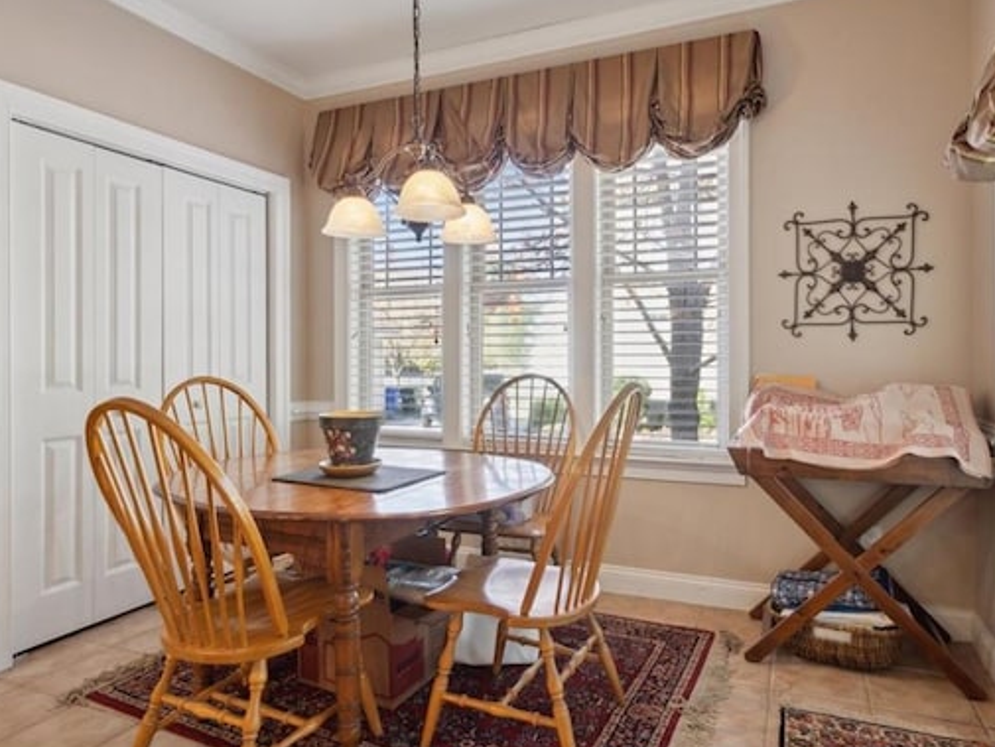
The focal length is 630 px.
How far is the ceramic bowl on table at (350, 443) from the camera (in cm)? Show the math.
Edges: (350, 409), (350, 477)
Real size ≈ 21.4 cm
Apparent size = 477 − 409 = 68 px
Depth = focal length × real size ÷ apparent size = 630 × 21.4 ÷ 68 = 198.3 cm
